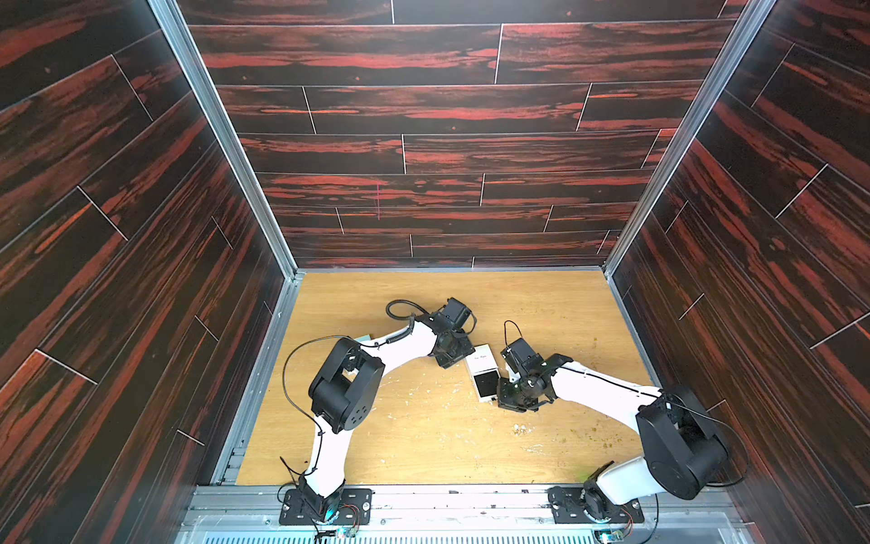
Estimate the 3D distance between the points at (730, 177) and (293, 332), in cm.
122.0
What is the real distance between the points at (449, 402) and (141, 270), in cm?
74.4
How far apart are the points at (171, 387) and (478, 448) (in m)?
0.712
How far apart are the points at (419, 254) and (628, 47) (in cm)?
77.3
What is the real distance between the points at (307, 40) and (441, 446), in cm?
97.9
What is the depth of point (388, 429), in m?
0.874
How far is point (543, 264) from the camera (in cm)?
123.6
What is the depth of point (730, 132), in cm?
74.2
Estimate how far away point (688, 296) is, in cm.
86.9
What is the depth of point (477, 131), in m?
0.855
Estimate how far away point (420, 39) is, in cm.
70.1
